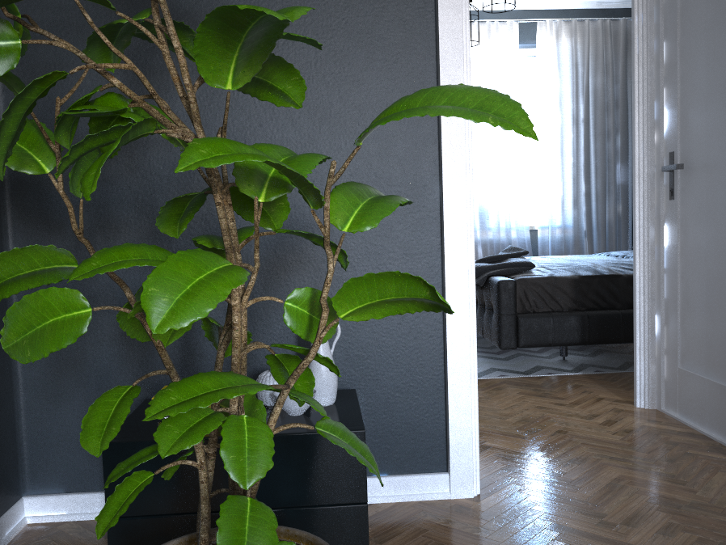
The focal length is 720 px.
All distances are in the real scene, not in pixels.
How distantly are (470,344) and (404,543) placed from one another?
2.15ft

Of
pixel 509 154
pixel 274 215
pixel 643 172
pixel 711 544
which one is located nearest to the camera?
pixel 274 215

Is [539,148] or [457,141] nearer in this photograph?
[457,141]

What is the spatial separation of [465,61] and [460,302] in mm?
759

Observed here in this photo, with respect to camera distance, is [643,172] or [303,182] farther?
[643,172]

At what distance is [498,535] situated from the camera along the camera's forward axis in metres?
2.05

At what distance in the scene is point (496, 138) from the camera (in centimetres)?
686

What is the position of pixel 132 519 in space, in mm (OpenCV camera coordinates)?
(-572, 612, 1773)

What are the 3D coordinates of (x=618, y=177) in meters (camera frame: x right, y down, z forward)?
(2.49, -0.92, 6.99)

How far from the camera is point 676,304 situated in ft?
10.3

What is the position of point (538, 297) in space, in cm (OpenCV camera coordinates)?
(103, 15, 423)

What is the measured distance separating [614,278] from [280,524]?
10.0 ft

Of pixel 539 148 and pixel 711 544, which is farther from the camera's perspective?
pixel 539 148

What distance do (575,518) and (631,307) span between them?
2.39 meters

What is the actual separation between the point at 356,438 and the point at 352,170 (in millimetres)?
1203

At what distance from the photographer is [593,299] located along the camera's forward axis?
4237 millimetres

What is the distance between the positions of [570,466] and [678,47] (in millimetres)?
1825

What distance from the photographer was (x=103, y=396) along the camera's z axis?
1305 mm

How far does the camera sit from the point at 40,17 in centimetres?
219

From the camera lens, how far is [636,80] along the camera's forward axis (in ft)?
10.7

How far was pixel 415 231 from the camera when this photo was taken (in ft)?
7.56

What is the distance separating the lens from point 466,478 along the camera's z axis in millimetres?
2329

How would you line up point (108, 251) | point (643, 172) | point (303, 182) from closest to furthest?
point (303, 182) → point (108, 251) → point (643, 172)
